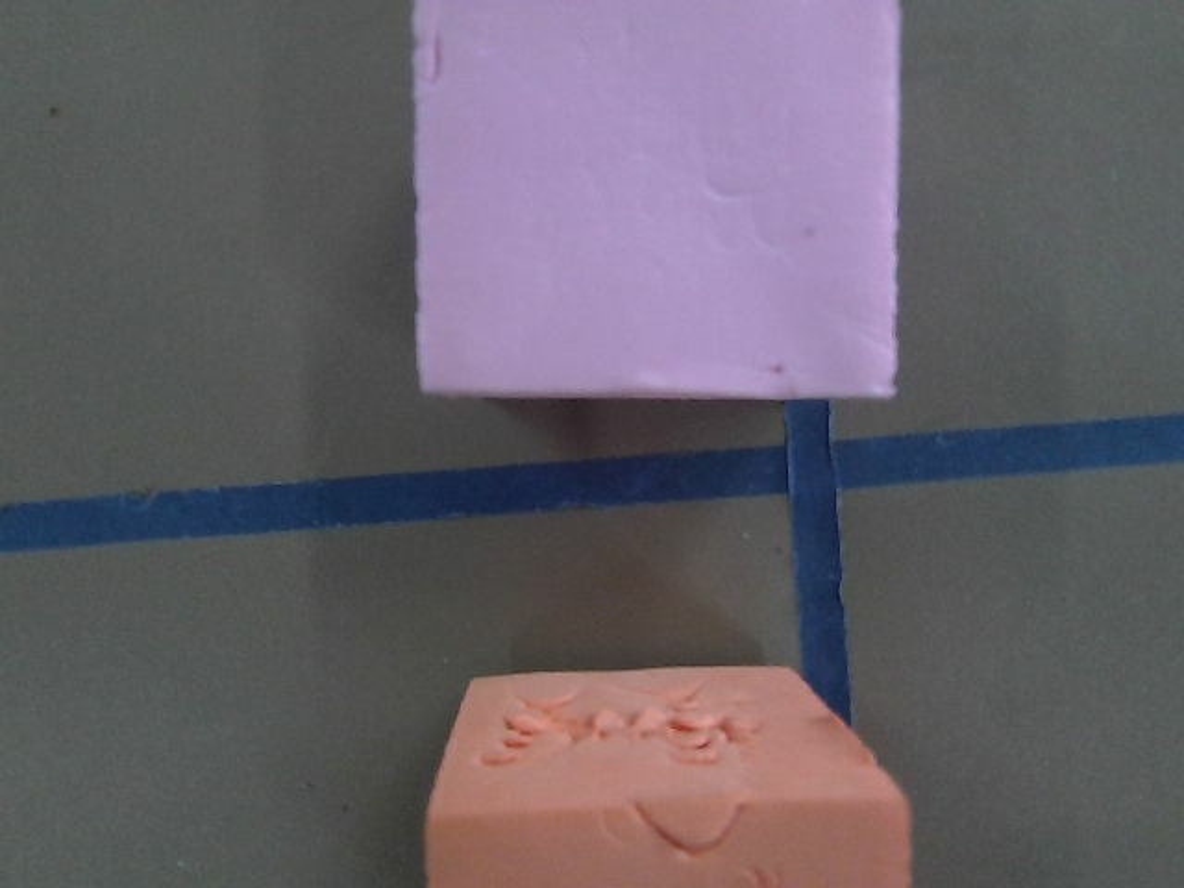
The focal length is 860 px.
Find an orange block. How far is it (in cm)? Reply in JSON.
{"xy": [652, 777], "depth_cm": 11.4}
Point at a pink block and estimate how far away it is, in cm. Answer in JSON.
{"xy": [655, 180], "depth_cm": 10.9}
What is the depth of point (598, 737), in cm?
12.8
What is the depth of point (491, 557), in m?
0.17
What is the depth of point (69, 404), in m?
0.17
